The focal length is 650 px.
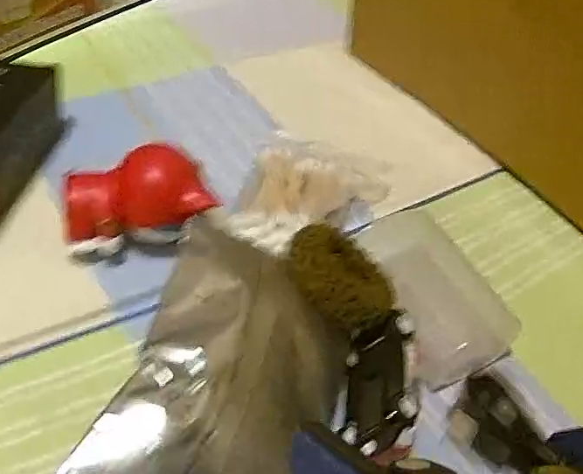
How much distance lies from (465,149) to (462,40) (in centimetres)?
6.9

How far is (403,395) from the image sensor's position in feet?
0.750

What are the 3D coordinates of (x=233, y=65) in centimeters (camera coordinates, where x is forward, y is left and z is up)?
(45.0, 3.7, 12.1)

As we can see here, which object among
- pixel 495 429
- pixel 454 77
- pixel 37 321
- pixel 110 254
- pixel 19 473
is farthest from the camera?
pixel 454 77

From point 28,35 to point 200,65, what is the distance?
126 mm

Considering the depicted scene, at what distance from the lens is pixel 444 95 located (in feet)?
1.387

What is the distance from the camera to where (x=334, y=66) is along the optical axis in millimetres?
467

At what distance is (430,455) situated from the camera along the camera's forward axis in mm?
243

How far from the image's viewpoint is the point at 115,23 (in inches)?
18.98

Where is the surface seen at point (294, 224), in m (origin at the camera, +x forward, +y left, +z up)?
(0.298, -0.001, 0.006)

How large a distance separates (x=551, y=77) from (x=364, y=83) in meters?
0.147

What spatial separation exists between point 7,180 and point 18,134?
25mm

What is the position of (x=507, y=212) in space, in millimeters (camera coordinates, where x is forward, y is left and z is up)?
(370, -128, 15)

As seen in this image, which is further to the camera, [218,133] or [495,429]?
[218,133]

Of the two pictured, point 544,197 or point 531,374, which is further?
point 544,197

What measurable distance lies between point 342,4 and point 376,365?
40.8 cm

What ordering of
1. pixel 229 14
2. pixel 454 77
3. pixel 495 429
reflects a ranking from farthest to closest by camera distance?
1. pixel 229 14
2. pixel 454 77
3. pixel 495 429

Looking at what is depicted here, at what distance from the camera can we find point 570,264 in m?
0.343

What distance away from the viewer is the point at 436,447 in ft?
0.808

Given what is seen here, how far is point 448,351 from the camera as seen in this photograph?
274 mm

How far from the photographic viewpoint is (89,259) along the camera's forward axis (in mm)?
293

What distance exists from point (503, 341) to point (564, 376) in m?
0.038

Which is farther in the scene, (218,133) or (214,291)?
(218,133)
